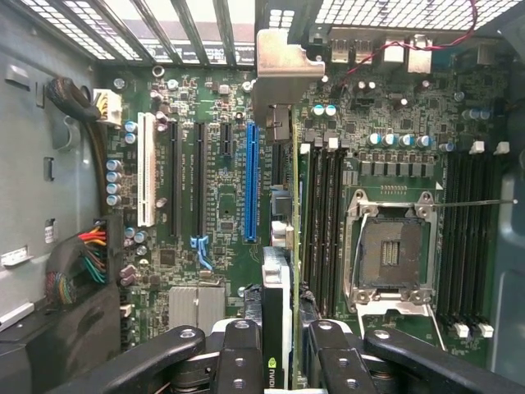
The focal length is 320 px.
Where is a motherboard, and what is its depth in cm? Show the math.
Location: (396, 139)
Opposite edges: (123, 216), (493, 215)
Size in the image = sqrt((493 - 123)^2 + (216 - 215)^2) = 370 px
True size ≈ 30.0 cm
Distance from the camera = focal length * true size / size in the image = 320 * 30.0 / 370 = 25.9 cm
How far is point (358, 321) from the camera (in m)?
0.269
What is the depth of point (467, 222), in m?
0.264
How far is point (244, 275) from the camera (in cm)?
26.5
